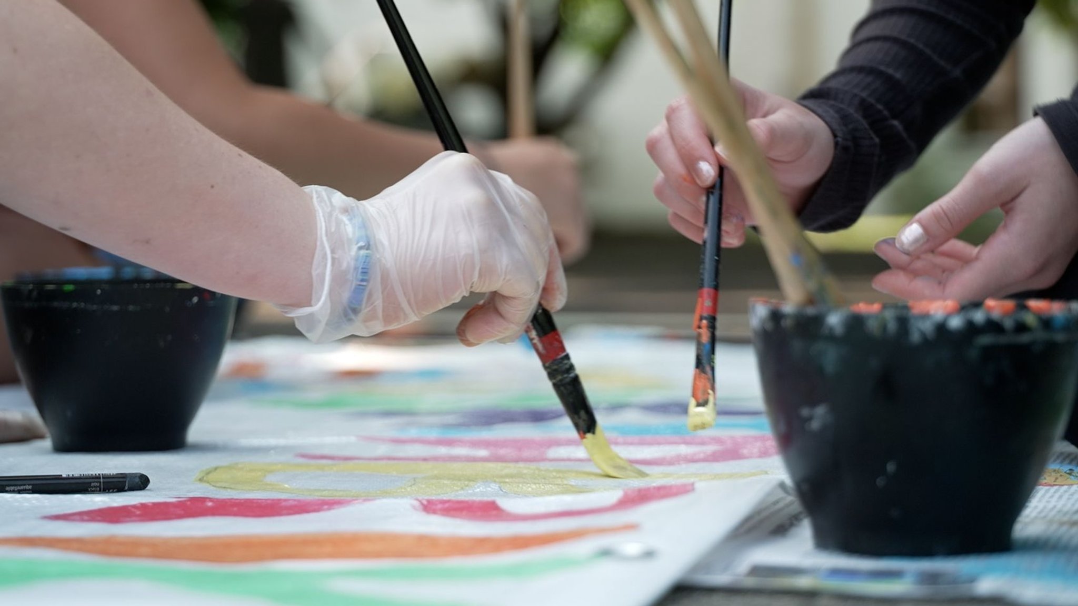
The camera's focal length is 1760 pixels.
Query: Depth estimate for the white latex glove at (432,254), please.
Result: About 35.5 inches.
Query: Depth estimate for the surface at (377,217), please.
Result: About 36.0 inches.
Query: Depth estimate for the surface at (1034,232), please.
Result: About 36.9 inches.
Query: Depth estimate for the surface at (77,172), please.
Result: About 32.6 inches.
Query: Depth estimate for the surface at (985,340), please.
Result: About 26.8 inches.
